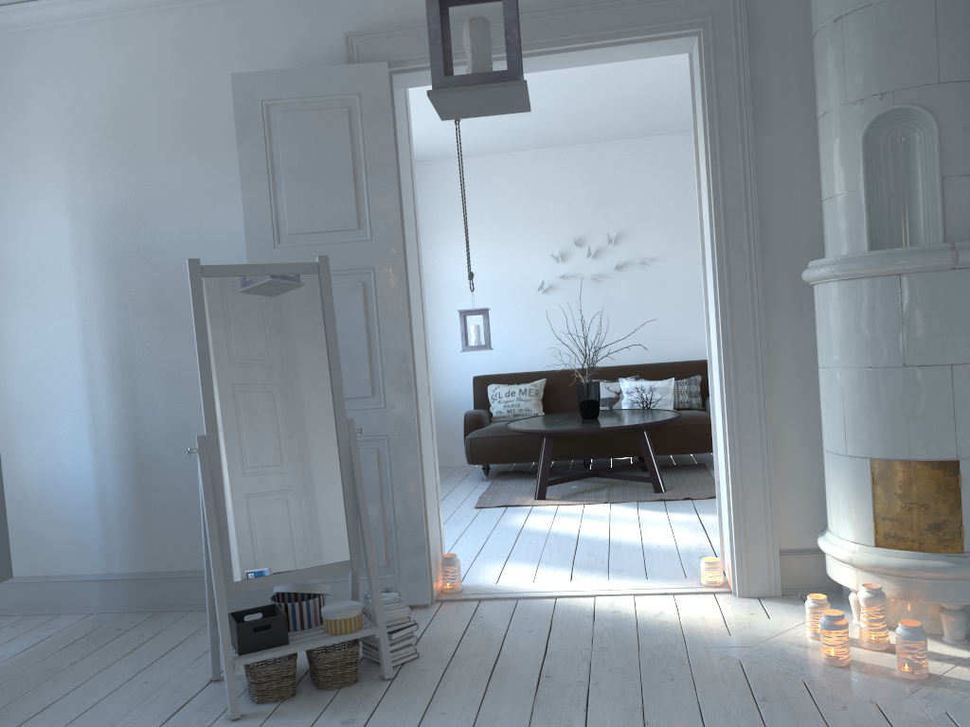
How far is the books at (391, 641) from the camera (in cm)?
310.3
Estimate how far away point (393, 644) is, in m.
3.09
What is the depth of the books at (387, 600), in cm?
309.1
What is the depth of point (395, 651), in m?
3.09
